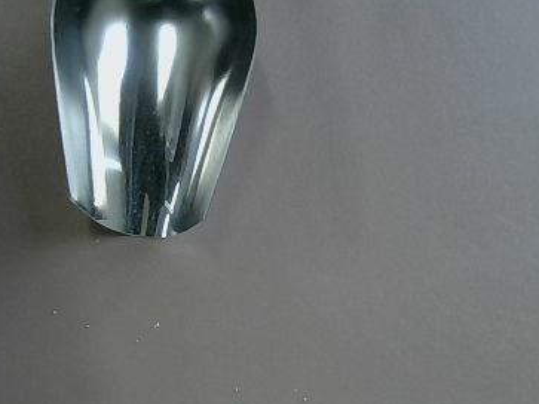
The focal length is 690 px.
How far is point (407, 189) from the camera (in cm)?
36.4
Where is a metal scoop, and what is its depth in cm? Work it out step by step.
Position in the image: (152, 88)
Edges: (55, 82), (247, 82)
Size in the image = 247 - 55 = 192 px
Actual size ≈ 9.1 cm
Depth = focal length · actual size / size in the image = 690 · 9.1 / 192 = 32.7 cm
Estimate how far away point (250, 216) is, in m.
0.361
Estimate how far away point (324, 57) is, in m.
0.362
